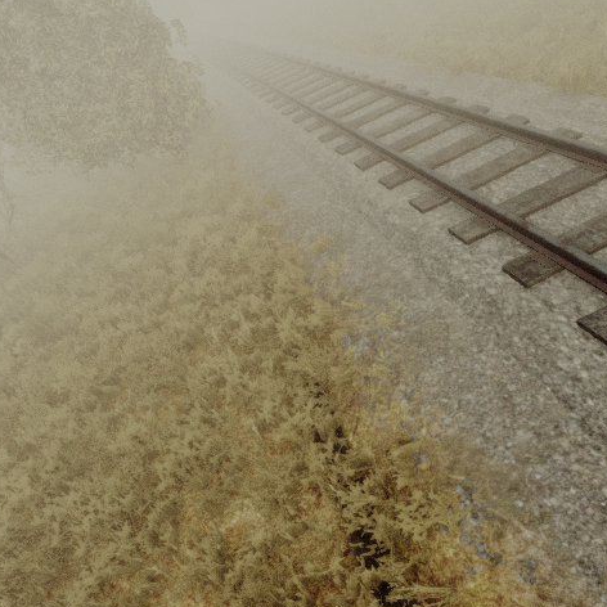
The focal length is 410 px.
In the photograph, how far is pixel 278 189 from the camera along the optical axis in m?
8.24

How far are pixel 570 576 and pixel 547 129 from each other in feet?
19.7

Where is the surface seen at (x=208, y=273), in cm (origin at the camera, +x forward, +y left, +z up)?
(663, 150, 48)

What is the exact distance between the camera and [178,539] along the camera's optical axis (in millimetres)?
4018

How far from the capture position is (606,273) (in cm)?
358

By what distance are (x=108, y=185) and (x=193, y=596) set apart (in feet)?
37.8

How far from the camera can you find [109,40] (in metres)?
10.5

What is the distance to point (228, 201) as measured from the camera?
8.84 metres

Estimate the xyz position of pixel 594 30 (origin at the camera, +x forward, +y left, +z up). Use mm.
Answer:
(10093, -7142, 6686)

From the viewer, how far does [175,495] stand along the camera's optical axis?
413 centimetres

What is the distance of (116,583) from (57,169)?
16.5 metres

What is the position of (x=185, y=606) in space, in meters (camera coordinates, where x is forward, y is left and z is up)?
(3.61, 1.04, -2.69)

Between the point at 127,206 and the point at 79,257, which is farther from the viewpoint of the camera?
the point at 127,206

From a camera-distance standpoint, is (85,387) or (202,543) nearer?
(202,543)

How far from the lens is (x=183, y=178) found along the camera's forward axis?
11125mm

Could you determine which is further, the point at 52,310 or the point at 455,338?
the point at 52,310

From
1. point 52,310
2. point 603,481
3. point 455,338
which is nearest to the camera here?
point 603,481

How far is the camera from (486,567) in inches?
111

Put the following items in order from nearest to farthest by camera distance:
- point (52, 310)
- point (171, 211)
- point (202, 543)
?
1. point (202, 543)
2. point (52, 310)
3. point (171, 211)

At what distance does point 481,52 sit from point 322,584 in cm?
1164

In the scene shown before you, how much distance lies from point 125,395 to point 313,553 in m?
3.70

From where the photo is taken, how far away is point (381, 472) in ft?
11.7

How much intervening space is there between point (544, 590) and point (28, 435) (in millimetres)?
5955
